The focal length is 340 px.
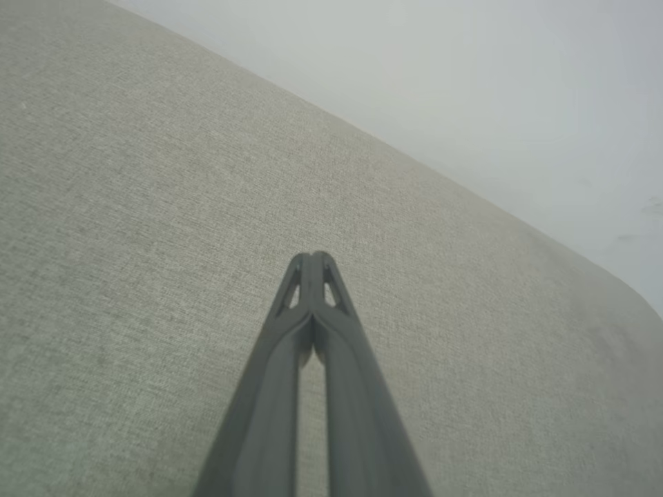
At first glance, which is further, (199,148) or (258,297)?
(199,148)

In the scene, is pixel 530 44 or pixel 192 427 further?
pixel 530 44

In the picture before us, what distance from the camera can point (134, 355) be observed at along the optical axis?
15.8 centimetres

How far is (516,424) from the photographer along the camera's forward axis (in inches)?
9.55

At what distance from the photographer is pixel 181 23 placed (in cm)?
55.7

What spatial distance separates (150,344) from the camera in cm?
16.4

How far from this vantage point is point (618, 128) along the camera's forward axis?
0.60 metres

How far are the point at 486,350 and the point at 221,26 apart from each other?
0.62m

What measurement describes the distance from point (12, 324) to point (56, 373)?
3.0cm

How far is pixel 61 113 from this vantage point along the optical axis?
0.22 metres

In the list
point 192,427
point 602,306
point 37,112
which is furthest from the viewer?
point 602,306

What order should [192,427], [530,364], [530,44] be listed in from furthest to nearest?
1. [530,44]
2. [530,364]
3. [192,427]

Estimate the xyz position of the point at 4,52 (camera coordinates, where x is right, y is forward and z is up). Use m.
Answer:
(-0.250, 0.238, 0.150)

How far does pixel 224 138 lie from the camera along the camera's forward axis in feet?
0.94

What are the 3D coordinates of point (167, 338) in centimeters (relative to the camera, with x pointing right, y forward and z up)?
(-8.2, 16.8, -4.5)

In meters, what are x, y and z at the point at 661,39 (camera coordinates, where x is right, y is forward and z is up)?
(0.529, 0.502, 0.335)

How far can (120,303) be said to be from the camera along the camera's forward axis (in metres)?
0.17

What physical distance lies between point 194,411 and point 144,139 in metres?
0.19

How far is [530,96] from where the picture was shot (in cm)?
58.3

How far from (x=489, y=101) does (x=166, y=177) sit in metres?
0.58

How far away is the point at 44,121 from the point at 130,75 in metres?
0.10

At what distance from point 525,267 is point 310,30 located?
0.49m

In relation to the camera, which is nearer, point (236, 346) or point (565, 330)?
point (236, 346)
